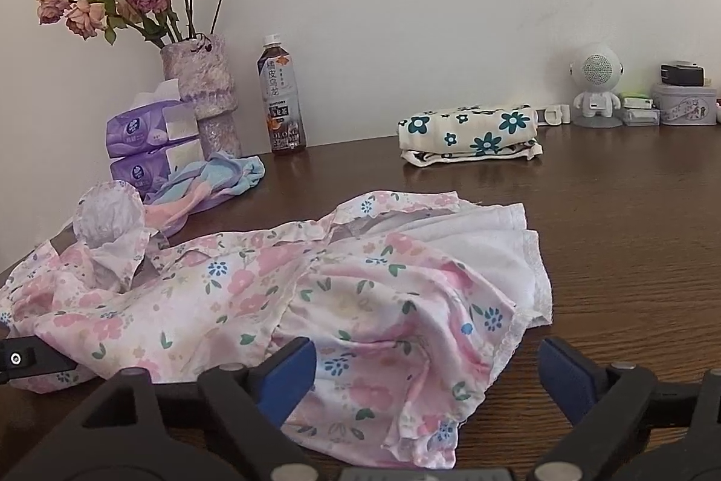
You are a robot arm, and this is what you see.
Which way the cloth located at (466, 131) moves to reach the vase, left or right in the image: left.
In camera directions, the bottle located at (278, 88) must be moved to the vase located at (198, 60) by 14.0 centimetres left, 4.9 centimetres up and 4.7 centimetres back.
